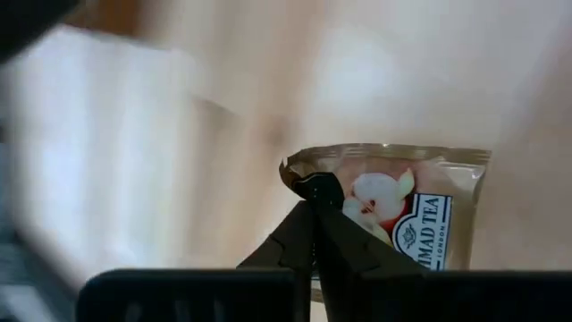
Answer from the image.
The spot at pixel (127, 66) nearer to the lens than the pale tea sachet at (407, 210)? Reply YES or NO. NO
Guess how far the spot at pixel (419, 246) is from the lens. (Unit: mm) 101 millimeters
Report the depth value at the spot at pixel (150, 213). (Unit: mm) 233 millimeters
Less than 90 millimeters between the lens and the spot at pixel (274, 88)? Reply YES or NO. NO
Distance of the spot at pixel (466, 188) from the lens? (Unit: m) 0.102 meters
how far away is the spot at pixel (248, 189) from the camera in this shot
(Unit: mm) 176 millimeters
